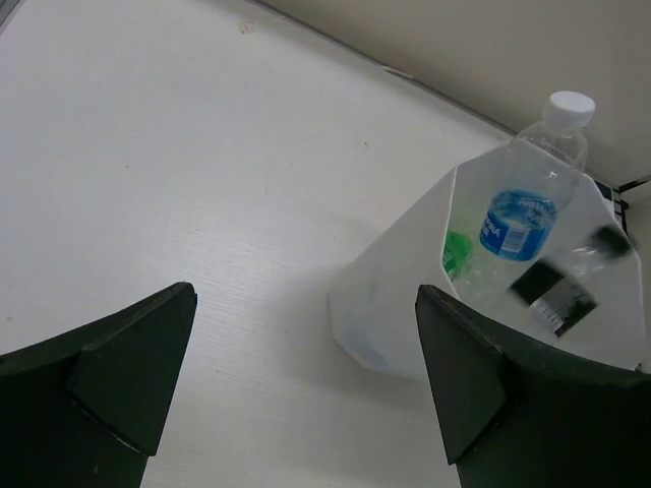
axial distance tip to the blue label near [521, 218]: 16 centimetres
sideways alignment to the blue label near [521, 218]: Right by 19 centimetres
